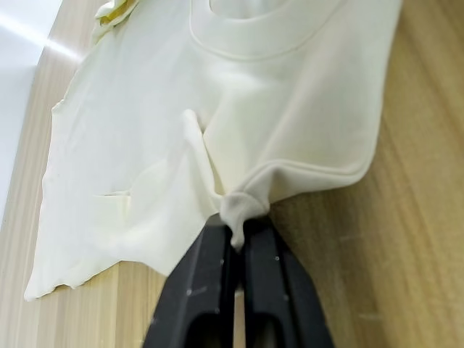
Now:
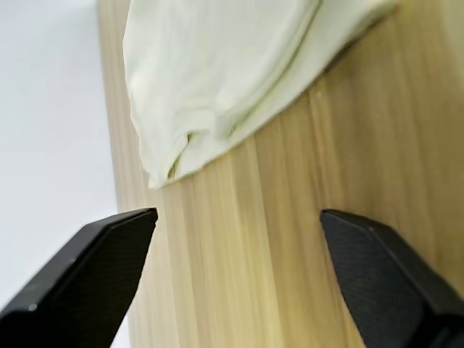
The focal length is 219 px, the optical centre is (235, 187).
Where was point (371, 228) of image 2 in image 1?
on the gripper
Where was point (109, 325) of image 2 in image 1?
on the gripper
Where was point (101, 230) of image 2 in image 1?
on the gripper
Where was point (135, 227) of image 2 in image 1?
on the gripper
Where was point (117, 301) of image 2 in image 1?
on the gripper
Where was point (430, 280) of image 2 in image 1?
on the gripper
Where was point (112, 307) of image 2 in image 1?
on the gripper
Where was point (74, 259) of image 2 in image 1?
on the gripper
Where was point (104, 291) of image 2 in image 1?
on the gripper
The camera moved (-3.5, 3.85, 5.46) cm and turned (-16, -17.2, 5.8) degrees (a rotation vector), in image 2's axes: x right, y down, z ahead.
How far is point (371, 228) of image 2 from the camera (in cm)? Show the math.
Same point in image 1: it moves with the camera, so can't triangulate
Estimated depth ≈ 6.6 cm
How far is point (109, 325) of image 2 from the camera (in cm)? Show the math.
Same point in image 1: it moves with the camera, so can't triangulate
Estimated depth ≈ 6.4 cm
